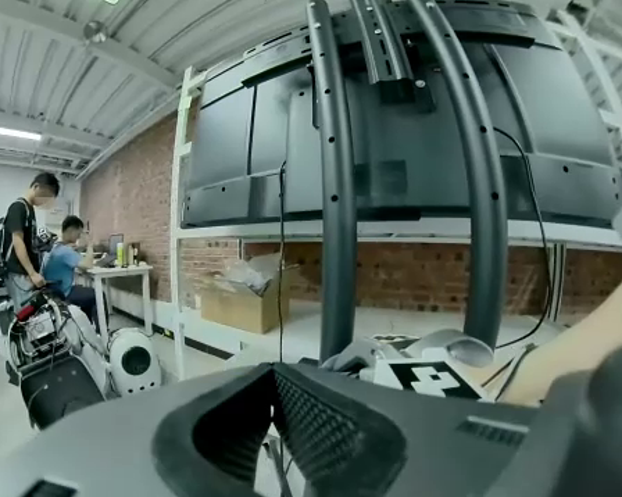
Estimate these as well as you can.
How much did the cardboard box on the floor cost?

The photo can't show what the cardboard box cost.

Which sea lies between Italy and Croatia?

The Adriatic Sea

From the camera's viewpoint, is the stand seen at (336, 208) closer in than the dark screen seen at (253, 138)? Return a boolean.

True

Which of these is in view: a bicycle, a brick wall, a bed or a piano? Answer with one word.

Brick

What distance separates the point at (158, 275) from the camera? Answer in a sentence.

From the viewpoint of this photo, the point at (158, 275) is 1.812 m away.

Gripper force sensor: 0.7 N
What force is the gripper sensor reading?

The gripper force sensor reads 0.7 N.

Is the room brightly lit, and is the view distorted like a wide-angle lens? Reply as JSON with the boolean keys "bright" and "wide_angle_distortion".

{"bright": true, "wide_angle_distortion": true}

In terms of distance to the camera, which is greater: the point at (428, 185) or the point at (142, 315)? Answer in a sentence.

Between the point at (428, 185) and the point at (142, 315), the greater distance from the camera belongs to the point at (142, 315).

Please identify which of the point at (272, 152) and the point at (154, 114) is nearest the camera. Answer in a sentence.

Of the two, the point at (272, 152) and the point at (154, 114), the one nearest the camera is the point at (272, 152).

